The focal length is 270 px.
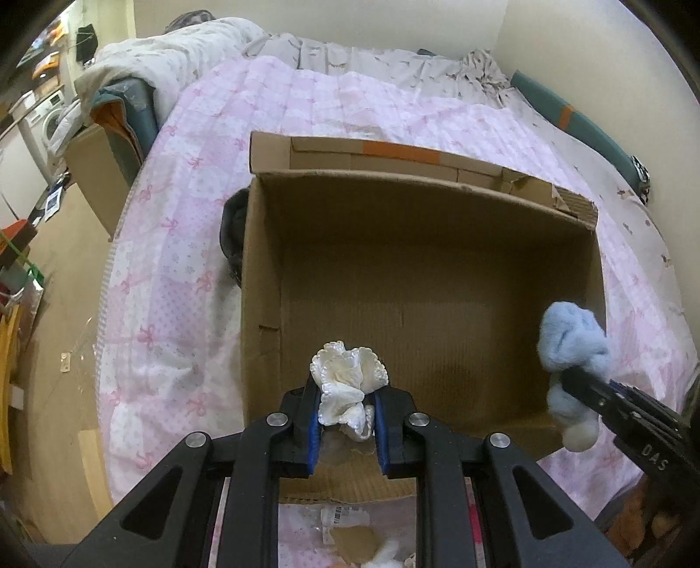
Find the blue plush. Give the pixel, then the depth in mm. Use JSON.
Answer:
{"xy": [573, 344], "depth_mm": 121}

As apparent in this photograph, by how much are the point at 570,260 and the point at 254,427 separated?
0.28 meters

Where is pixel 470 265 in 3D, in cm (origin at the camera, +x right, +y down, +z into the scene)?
(12.2, -3.2, 24.6)

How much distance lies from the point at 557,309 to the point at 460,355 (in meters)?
0.11

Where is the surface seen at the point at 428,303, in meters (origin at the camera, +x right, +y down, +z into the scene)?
(0.074, 0.006, 0.236)

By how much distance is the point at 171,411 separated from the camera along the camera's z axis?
180 millimetres

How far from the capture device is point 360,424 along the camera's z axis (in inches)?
3.37

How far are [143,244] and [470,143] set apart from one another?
623 millimetres

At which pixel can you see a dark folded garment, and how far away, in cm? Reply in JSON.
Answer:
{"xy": [231, 231], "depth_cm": 24.2}

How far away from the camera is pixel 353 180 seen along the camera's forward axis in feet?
0.45

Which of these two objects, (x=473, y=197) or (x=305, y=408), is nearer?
(x=305, y=408)

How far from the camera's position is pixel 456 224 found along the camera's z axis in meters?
0.19

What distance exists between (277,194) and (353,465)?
181mm

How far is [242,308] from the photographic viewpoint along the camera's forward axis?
0.389 ft

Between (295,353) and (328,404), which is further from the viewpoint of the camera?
(295,353)

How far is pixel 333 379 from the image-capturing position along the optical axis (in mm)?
97

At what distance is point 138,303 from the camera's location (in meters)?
0.22

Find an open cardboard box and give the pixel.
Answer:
(263, 279)

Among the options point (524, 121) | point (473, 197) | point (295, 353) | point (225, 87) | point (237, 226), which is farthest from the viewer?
point (524, 121)

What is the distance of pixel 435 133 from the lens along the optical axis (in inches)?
18.18
